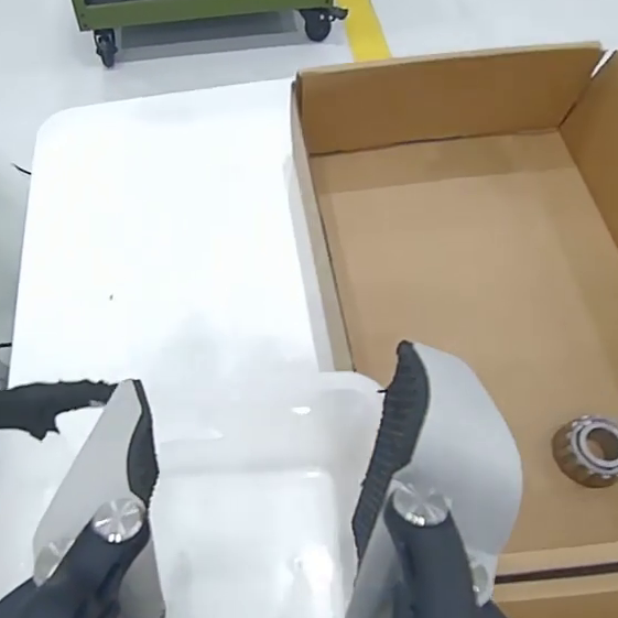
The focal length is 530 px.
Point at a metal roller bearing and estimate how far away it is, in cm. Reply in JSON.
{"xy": [591, 448], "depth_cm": 28.3}
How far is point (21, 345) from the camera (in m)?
0.351
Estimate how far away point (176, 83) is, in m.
1.339
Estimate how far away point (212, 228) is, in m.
0.377
